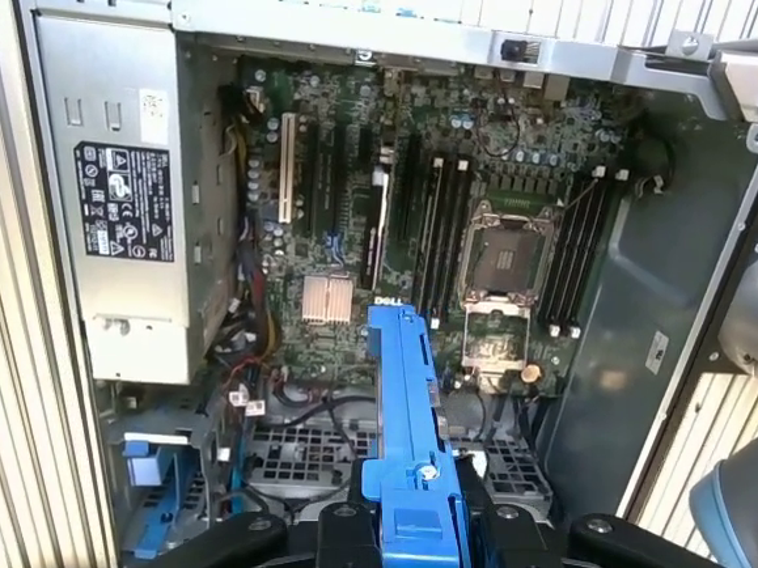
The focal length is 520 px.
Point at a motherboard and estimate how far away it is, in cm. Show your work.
Location: (452, 195)
Opposite edges: (249, 217), (601, 235)
Span in the image = √((601 − 249)² + (235 − 217)²) = 352 px
Actual span ≈ 30.9 cm
Depth = focal length × actual span / span in the image = 520 × 30.9 / 352 = 45.6 cm
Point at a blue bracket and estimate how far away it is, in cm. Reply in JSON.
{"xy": [414, 483], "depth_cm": 14.0}
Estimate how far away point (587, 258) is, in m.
0.472
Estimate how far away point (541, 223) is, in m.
0.455
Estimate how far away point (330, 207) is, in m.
0.444
